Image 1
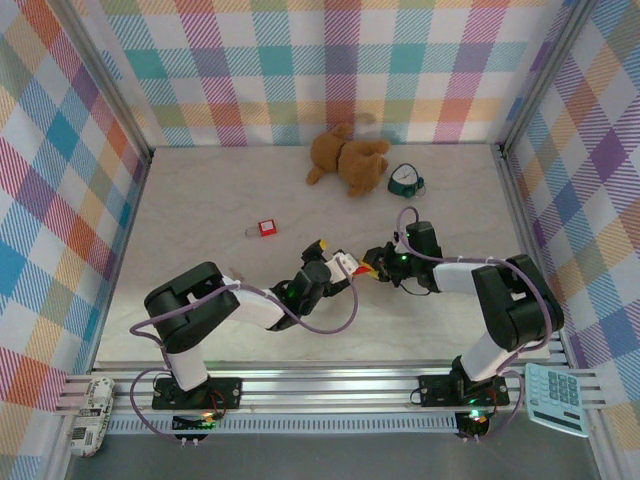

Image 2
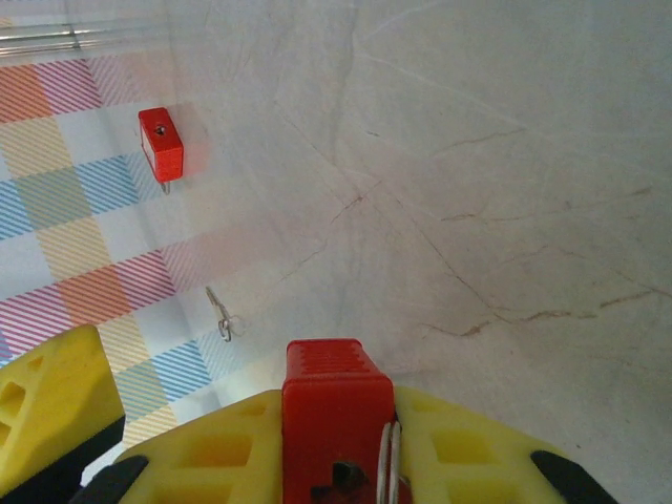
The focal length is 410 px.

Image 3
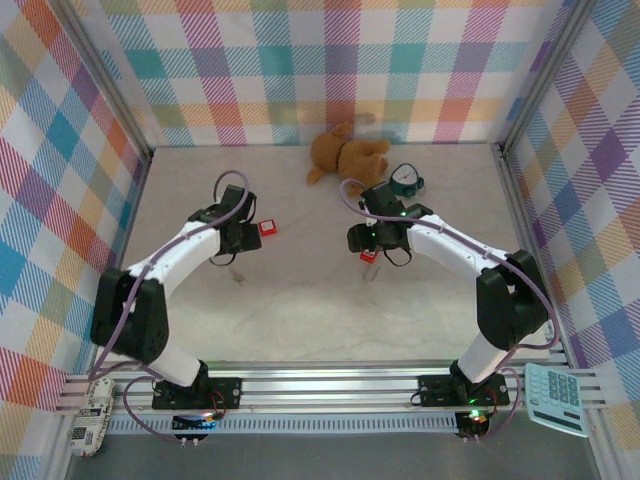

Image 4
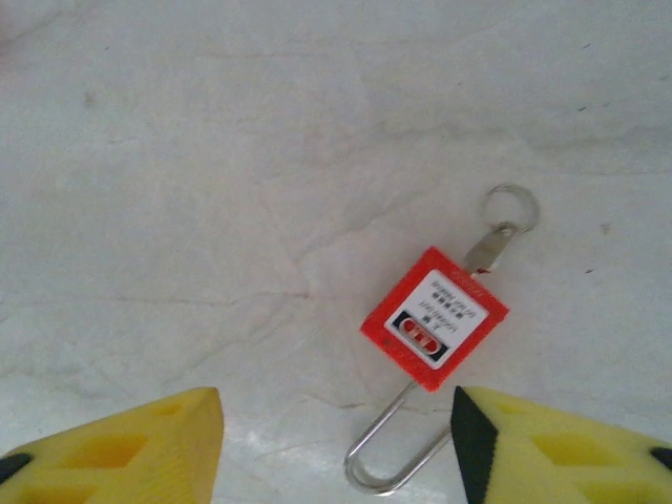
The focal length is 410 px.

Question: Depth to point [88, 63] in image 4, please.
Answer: 21.1cm

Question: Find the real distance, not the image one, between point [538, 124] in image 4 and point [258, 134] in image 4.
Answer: 12.2cm

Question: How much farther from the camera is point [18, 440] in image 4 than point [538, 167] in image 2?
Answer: 14.3cm

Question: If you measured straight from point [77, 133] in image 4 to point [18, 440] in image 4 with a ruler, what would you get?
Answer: 16.8cm

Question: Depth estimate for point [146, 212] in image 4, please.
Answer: 20.6cm

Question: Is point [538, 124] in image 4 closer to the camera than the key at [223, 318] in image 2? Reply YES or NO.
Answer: YES

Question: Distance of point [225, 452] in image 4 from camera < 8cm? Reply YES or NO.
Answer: NO

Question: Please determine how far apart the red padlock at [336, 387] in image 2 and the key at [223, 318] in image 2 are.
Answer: 34.0cm

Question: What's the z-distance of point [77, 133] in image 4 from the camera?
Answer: 21.3cm

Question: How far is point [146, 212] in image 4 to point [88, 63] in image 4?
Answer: 8.5cm

